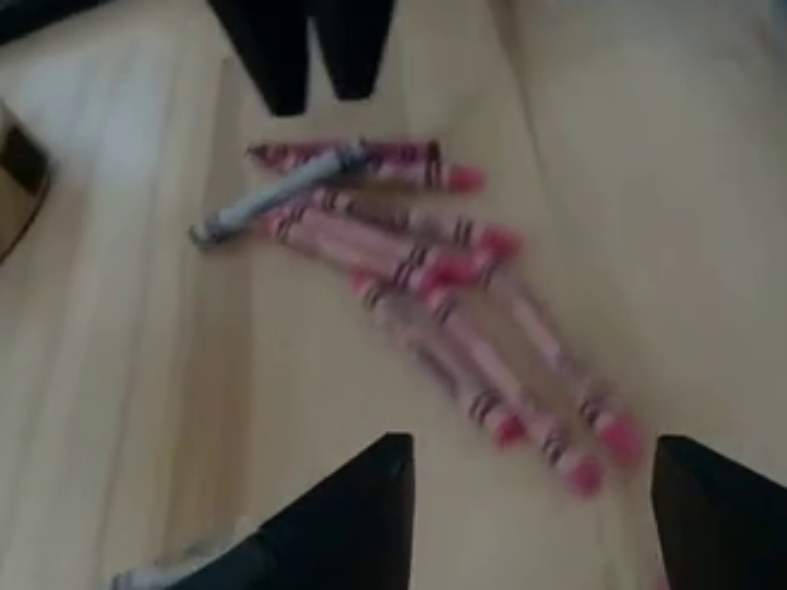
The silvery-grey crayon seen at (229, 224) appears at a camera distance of 12 inches.
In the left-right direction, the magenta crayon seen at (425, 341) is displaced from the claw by 1 inch to the left.
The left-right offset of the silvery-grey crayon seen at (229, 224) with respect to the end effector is 4 inches to the left.
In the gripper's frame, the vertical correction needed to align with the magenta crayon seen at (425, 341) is 1 inch down.
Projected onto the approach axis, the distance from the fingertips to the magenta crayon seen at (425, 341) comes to 5 inches.
